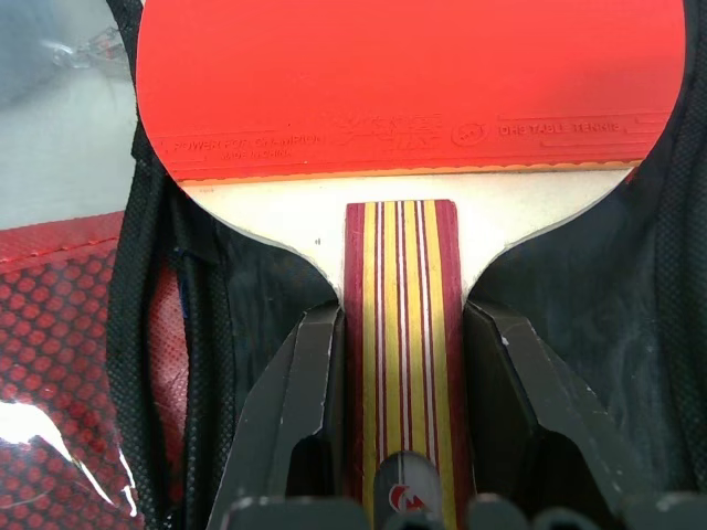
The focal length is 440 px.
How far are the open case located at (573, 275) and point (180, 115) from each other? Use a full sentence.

The open case located at (573, 275) and point (180, 115) are 10.6 cm apart.

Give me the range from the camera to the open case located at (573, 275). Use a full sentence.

By my estimate, the open case located at (573, 275) is 11.0 cm from the camera.

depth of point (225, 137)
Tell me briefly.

Point (225, 137) lies at roughly 10.4 cm from the camera.

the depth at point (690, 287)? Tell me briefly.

Measured from the camera, point (690, 287) is 10.1 cm away.

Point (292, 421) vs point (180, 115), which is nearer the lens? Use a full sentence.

Between point (180, 115) and point (292, 421), the nearer to the camera turns out to be point (292, 421).

